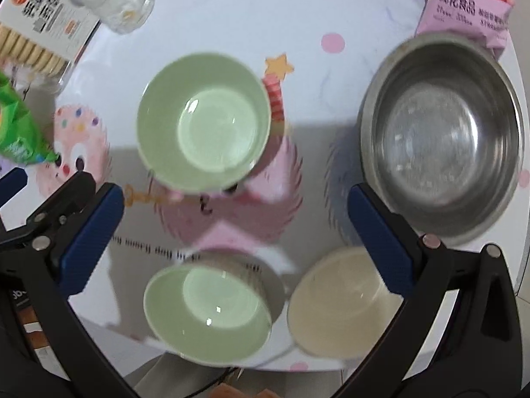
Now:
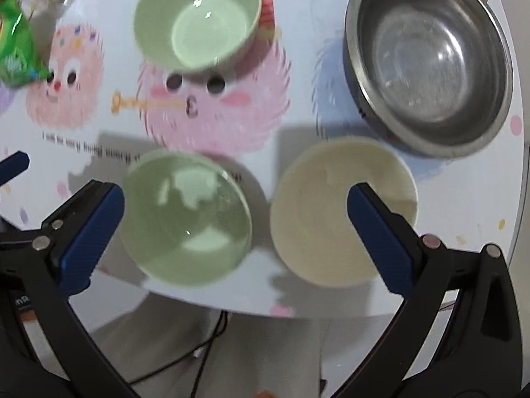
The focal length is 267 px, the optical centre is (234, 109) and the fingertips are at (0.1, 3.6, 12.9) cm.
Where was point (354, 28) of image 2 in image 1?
[370, 123]
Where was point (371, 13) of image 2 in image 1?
[386, 101]
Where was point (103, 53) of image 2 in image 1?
[109, 141]
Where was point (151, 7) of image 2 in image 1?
[152, 108]
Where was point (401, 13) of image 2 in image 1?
[417, 91]
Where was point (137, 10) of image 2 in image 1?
[139, 111]
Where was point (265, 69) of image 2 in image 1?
[276, 166]
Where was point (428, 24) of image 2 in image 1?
[443, 98]
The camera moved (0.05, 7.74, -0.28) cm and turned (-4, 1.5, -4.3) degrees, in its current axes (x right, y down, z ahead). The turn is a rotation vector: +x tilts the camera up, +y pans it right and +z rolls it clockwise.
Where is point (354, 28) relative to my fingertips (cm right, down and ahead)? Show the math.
In image 1: (370, 123)
Lens distortion: too large to triangulate
Depth ~ 18.4 cm
Right of the camera ~ 9.3 cm
Down from the camera ~ -6.3 cm
From the fingertips = (right, down, depth) - fingertips = (9.3, -6.3, 18.4) - (0.1, 3.6, 12.9) = (9.2, -9.9, 5.5) cm
Between the fingers? no
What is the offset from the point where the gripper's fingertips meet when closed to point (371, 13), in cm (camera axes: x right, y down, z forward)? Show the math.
In image 1: (386, 101)
Lens distortion: too large to triangulate
Depth ~ 21.0 cm
Right of the camera ~ 12.7 cm
Down from the camera ~ -8.9 cm
From the fingertips = (right, down, depth) - fingertips = (12.7, -8.9, 21.0) - (0.1, 3.6, 12.9) = (12.6, -12.5, 8.1) cm
Between the fingers? no
